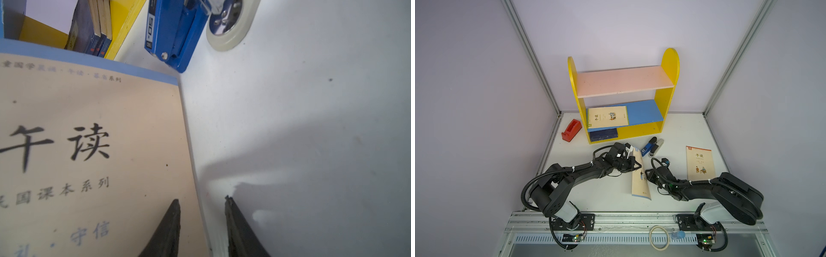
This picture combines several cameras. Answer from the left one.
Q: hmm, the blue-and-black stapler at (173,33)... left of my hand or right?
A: left
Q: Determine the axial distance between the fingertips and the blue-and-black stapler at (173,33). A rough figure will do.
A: 3 in
